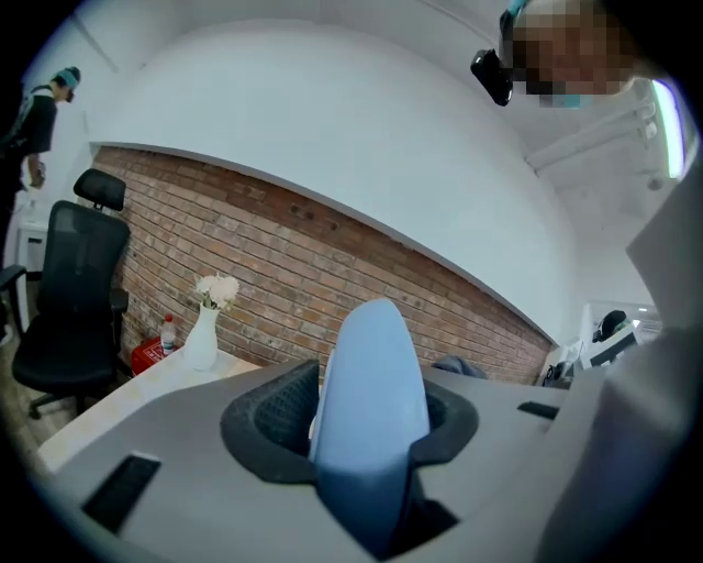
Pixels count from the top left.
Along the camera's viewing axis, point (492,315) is 0.973 m out.
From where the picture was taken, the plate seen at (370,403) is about 0.067 m away.
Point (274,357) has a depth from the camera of 0.699 m.
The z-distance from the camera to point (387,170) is 0.619 m.
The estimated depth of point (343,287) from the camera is 0.751 m.
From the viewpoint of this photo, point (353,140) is 0.587 m away.
